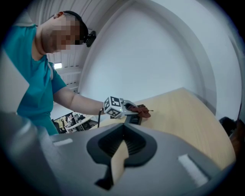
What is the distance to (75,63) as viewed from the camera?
71.85 inches

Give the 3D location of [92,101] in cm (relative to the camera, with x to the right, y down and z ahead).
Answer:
(-19.0, 3.2, 34.1)

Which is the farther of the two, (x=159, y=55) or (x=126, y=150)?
(x=159, y=55)

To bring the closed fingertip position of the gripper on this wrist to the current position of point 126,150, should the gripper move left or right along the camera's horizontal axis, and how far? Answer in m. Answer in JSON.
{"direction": "right", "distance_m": 0.023}

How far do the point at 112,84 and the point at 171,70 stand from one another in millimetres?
1121

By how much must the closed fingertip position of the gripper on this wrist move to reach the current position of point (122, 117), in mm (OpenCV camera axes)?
(1, 162, 475)

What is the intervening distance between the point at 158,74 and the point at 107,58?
3.505ft

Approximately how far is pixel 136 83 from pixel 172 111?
70.7 centimetres

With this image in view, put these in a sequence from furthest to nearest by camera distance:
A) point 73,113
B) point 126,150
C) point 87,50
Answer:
point 73,113
point 87,50
point 126,150

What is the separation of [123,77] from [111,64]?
1.414 ft

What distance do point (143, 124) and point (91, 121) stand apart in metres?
3.938

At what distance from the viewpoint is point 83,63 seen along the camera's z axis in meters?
1.805

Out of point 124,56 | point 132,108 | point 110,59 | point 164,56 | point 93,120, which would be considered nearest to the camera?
point 132,108

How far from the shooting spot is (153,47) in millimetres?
575

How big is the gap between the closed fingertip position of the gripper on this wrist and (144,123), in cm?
29.6

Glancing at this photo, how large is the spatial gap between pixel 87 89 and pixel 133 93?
90.02 inches

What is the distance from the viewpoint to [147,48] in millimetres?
629

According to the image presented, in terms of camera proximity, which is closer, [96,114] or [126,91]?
[96,114]

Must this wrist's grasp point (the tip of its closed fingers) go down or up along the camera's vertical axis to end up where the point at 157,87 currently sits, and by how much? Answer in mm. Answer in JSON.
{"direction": "up", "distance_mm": 186}

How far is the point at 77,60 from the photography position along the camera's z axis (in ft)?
5.754

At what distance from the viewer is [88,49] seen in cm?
133.9

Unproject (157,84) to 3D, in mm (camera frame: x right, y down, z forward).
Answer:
(479, -169, 722)

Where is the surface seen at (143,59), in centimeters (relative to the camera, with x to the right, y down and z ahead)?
(29.4, -52.8, 72.4)

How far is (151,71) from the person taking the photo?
71.8 centimetres

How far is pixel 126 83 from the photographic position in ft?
3.450

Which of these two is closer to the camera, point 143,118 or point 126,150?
point 126,150

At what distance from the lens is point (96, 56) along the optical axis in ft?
4.366
